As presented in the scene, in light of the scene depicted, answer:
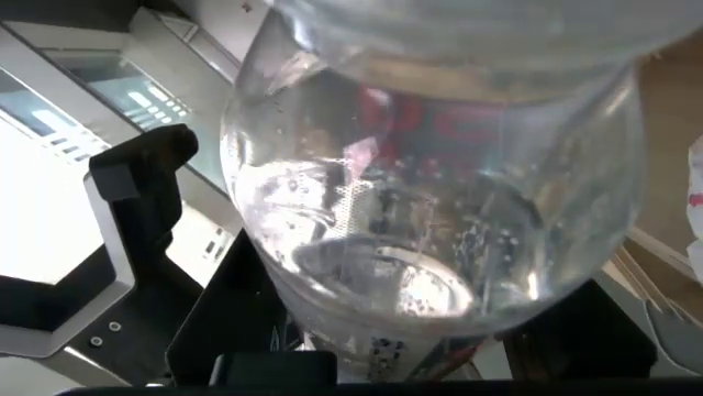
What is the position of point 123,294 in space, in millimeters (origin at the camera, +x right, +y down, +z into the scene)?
(-136, 58, 212)

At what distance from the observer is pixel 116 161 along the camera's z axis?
0.178m

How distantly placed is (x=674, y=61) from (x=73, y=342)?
1071mm

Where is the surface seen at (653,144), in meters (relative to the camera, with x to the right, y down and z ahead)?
(0.556, -0.098, 0.656)

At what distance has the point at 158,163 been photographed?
0.652 feet

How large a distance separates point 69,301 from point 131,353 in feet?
0.168

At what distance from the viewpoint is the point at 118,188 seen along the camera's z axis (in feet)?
0.596

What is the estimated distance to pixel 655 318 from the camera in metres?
1.019

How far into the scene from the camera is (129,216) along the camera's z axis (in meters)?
0.202

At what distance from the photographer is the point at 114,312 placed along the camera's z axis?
22.2 centimetres

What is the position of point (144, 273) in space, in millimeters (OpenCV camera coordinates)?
(-126, 46, 217)

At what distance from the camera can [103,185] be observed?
18.1 cm

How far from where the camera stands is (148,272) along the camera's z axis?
0.221 m

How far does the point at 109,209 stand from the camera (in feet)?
0.629
